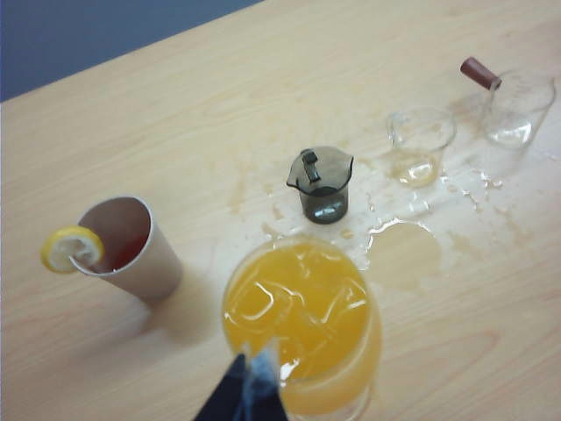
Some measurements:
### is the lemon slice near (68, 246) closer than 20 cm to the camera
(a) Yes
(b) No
b

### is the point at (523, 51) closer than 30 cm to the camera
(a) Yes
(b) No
b

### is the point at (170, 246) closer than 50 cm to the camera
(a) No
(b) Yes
b

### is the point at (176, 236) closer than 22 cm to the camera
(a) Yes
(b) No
b

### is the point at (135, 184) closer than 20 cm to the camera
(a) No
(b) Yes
a

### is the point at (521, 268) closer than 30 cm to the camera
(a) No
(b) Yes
a

